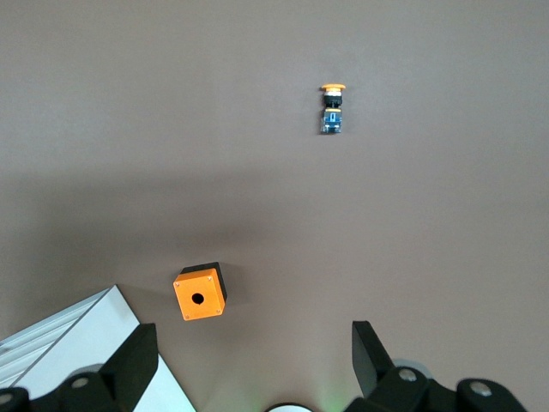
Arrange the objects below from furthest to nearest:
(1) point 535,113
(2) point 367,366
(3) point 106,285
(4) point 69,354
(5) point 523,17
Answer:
1. (3) point 106,285
2. (1) point 535,113
3. (5) point 523,17
4. (4) point 69,354
5. (2) point 367,366

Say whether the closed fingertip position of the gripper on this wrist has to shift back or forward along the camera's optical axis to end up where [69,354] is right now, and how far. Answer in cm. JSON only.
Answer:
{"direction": "forward", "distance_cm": 31.0}

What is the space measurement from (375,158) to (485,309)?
0.380 m

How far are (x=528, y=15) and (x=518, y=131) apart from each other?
0.180 meters

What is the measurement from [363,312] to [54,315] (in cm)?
61.9

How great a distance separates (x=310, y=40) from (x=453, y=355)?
0.667 meters

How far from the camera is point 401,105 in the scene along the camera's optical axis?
56.2 cm

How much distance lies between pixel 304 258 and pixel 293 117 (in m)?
0.261

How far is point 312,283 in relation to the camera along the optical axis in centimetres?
64.4

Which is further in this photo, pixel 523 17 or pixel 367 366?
pixel 523 17

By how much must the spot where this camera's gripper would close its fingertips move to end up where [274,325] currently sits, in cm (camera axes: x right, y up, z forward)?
(0.7, -17.9, 50.4)

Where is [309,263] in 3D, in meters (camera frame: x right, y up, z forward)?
(0.062, -0.106, 0.634)

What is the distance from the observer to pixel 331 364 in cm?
68.7

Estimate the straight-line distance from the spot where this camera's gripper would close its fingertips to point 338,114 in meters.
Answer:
0.447

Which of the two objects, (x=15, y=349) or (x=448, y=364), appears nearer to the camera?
(x=15, y=349)

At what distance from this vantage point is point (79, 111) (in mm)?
576

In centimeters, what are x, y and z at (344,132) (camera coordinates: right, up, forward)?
(11.8, 13.0, 57.5)

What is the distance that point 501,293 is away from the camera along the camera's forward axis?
0.640 m

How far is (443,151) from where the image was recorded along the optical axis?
57.9 centimetres

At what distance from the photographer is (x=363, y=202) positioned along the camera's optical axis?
604mm

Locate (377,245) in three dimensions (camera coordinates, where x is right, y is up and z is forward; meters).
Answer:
(0.188, -0.071, 0.622)

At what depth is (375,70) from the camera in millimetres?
550

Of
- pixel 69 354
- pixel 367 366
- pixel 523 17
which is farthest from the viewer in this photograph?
pixel 523 17

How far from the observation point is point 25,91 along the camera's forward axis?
1.871 feet

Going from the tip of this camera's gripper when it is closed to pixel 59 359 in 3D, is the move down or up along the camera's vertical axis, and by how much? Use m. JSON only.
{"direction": "down", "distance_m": 0.151}

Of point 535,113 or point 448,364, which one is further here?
point 448,364

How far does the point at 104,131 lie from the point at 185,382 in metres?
0.534
